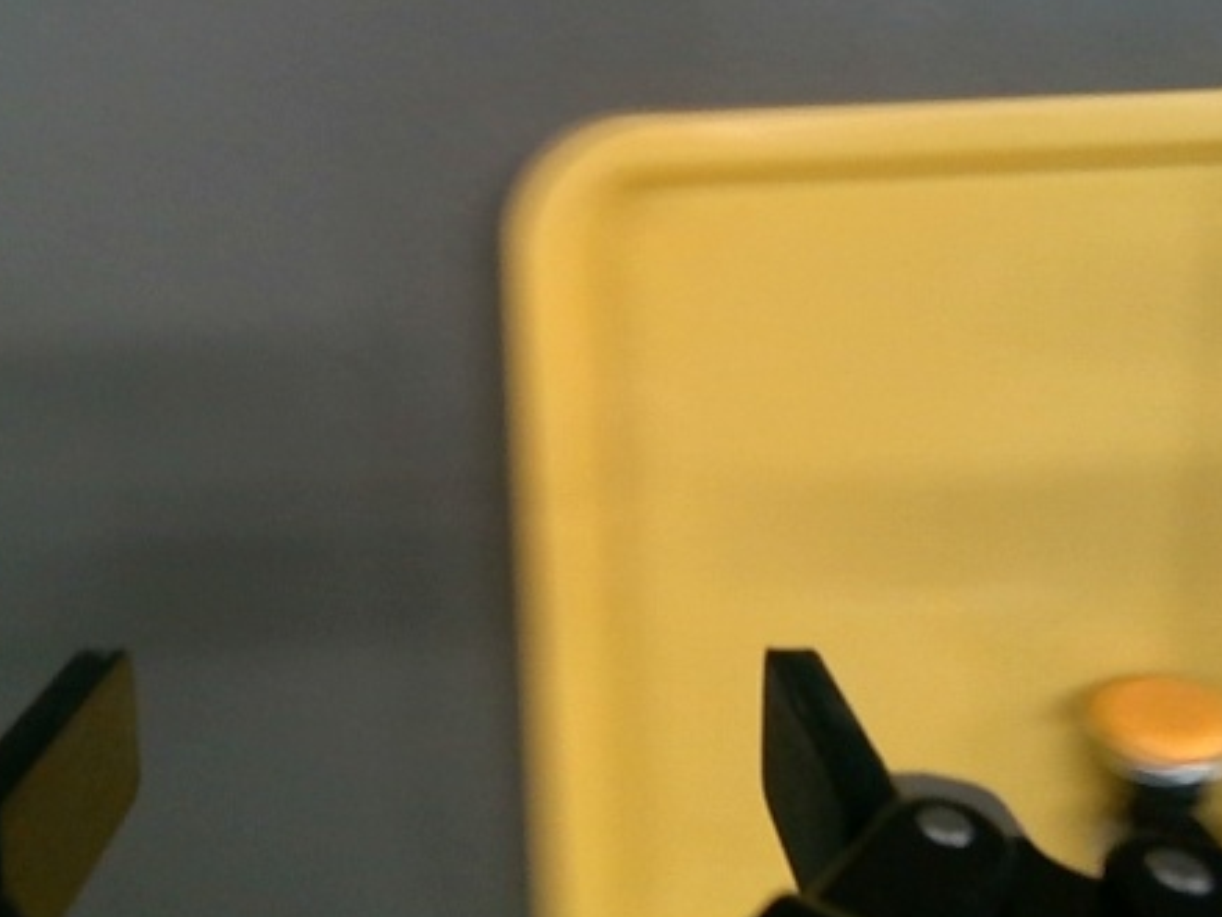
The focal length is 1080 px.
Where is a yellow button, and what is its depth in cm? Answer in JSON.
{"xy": [1159, 721], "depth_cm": 34.6}
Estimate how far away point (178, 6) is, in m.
0.331
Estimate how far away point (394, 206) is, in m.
0.342
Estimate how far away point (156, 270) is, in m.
0.349
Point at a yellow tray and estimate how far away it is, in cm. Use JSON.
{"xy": [973, 400], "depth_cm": 34.7}
